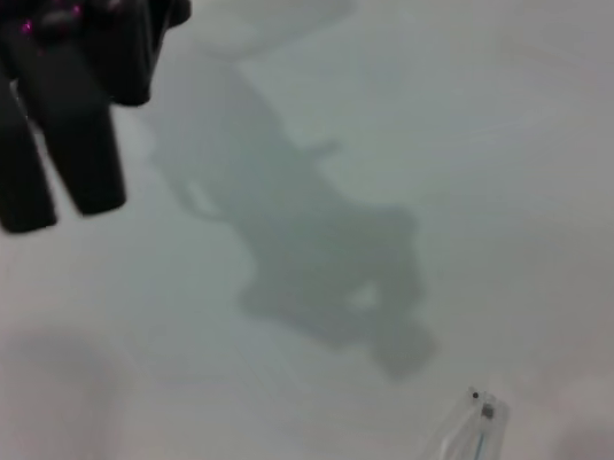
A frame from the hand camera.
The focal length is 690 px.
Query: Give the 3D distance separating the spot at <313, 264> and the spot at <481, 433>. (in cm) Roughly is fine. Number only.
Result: 11
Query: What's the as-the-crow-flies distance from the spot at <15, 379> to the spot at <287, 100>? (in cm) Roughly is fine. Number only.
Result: 21
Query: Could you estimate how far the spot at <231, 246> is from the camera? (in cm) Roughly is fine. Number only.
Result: 36
